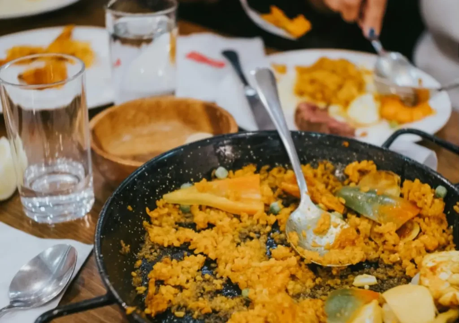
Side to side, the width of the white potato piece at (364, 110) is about 39mm.
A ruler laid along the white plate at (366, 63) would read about 228mm.
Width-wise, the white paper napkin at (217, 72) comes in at 150mm.
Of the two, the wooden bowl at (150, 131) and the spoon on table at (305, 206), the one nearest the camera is the spoon on table.
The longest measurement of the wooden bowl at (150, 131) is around 141mm.
